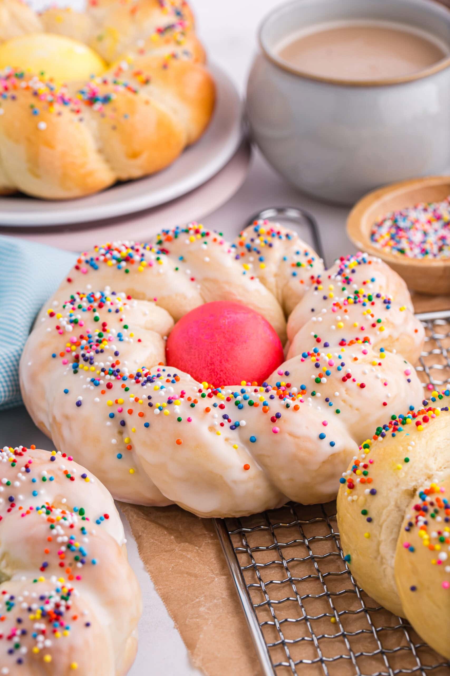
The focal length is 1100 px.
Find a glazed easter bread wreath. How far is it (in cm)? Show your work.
Position in the image: (233, 416)
Edge pixels: (22, 378), (416, 357)
Size in pixels = sqrt((416 - 22)^2 + (378 - 357)^2) = 395 px
True size ≈ 14.6 cm
Distance from the camera = focal length * true size / size in pixels = 1100 * 14.6 / 395 = 40.7 cm
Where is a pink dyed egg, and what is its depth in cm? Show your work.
Position in the image: (224, 344)
Edge pixels: (167, 340), (282, 349)
Size in pixels = sqrt((282 - 167)^2 + (349 - 340)^2) = 115 px
True size ≈ 4.4 cm
Distance from the camera = focal length * true size / size in pixels = 1100 * 4.4 / 115 = 42.1 cm
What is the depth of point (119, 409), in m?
0.40
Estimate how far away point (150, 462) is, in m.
0.39
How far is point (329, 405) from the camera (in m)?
0.40
